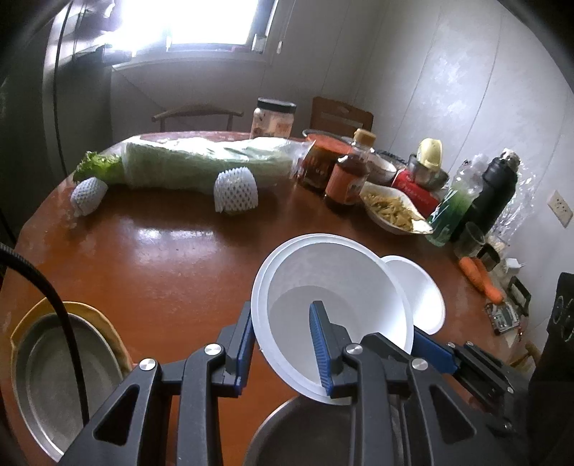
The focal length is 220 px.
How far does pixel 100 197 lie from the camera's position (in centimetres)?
24.9

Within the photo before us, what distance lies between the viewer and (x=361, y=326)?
15.8cm

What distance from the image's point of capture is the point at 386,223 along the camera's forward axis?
1.155 ft

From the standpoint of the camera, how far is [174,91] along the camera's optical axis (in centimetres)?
85.5

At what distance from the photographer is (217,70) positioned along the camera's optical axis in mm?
857

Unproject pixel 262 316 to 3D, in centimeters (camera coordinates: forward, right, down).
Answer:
(10.4, -1.1, 3.2)

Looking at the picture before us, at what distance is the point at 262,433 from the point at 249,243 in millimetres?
223

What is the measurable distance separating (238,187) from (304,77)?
4.014ft

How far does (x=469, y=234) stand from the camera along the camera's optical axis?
359mm

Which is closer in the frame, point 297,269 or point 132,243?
point 297,269

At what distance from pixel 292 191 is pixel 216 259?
0.215m

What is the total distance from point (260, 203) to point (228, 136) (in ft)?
1.153

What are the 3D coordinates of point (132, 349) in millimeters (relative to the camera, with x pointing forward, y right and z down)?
(155, -143, 93)

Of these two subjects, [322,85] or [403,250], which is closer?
[403,250]

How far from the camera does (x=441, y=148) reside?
0.367 m

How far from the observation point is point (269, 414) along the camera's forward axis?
0.151 m

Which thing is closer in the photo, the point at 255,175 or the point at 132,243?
the point at 132,243

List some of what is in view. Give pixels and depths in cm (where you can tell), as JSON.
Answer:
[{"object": "yellow dish", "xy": [47, 373]}, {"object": "metal bowl", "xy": [316, 434], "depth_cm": 14.1}, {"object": "black flask", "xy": [495, 186]}, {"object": "green bottle", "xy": [452, 208], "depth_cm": 35.0}, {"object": "white bowl", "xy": [334, 287], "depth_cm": 17.1}, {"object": "food dish", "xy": [395, 212], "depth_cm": 40.4}]
